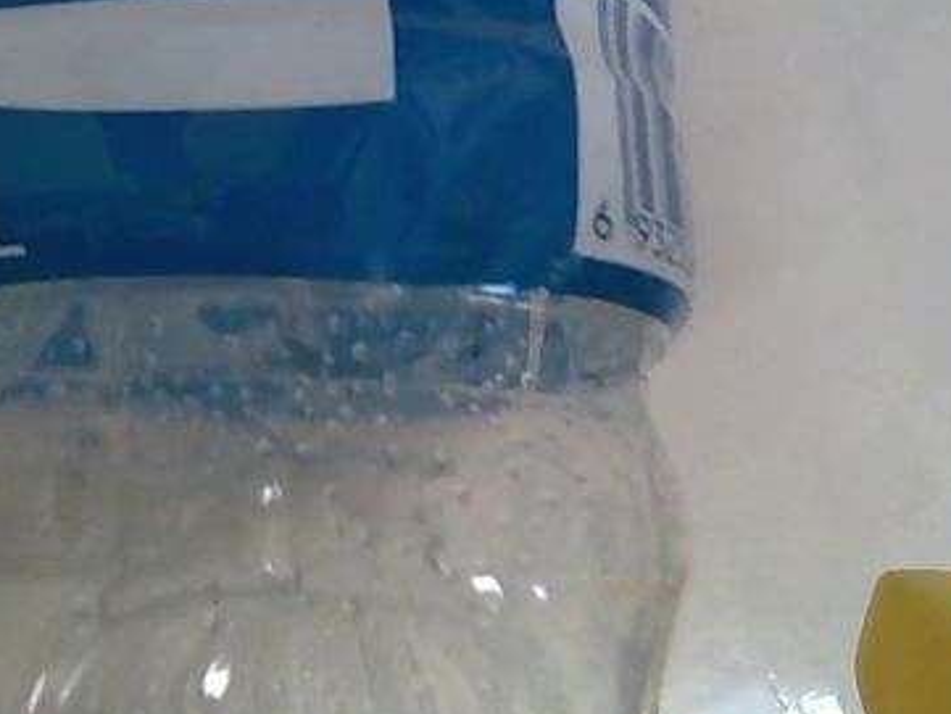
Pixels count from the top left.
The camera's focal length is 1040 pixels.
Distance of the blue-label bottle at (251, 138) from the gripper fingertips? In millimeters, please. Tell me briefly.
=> approx 57 mm
